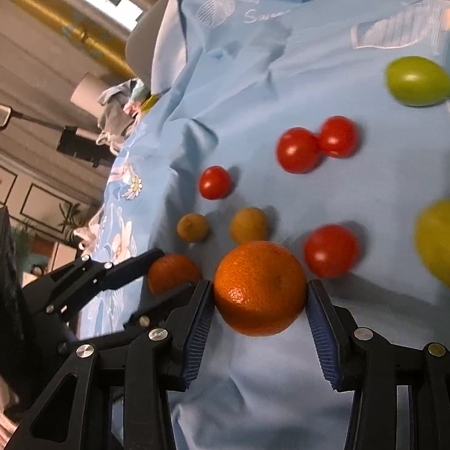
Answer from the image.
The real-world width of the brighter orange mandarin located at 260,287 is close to 4.1 centimetres.
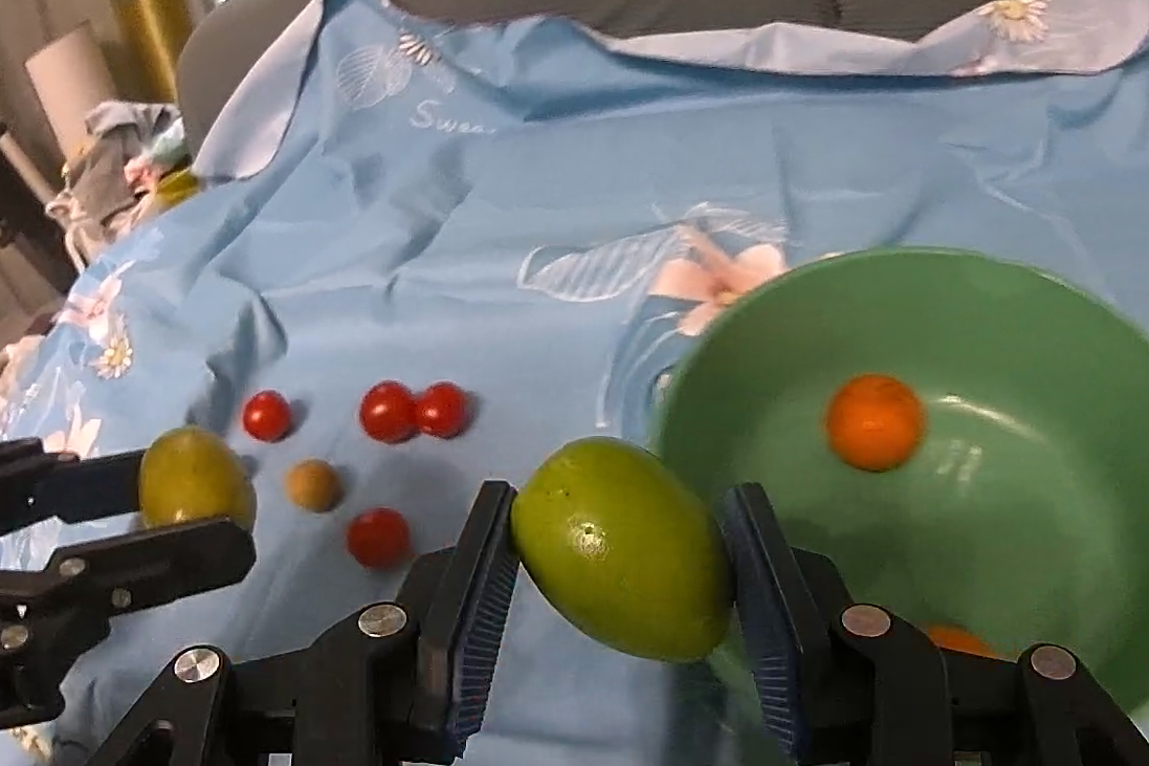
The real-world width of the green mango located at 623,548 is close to 3.0 centimetres.
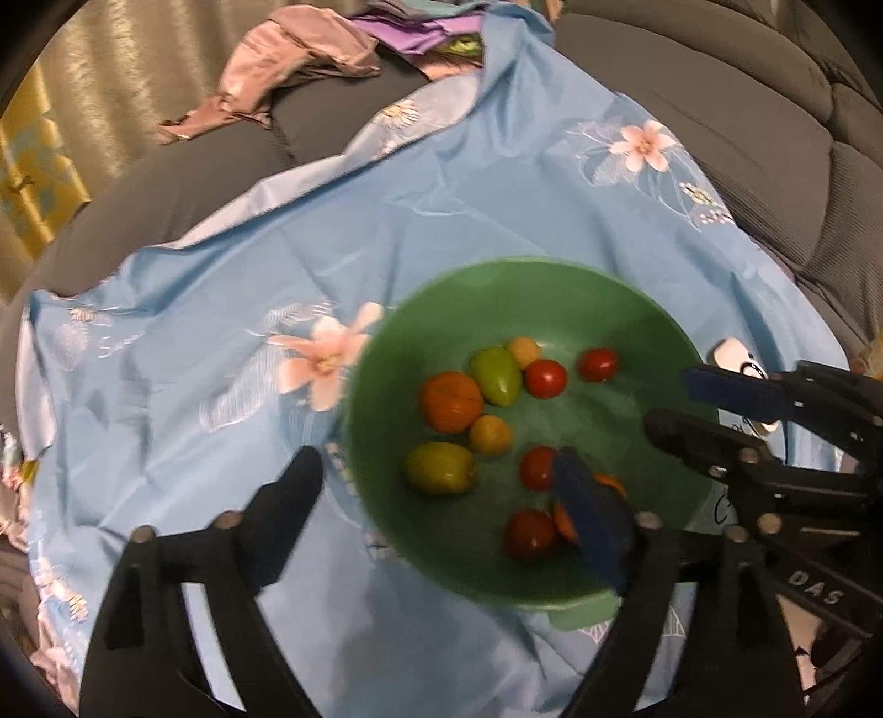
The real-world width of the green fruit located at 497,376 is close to 3.1 centimetres.
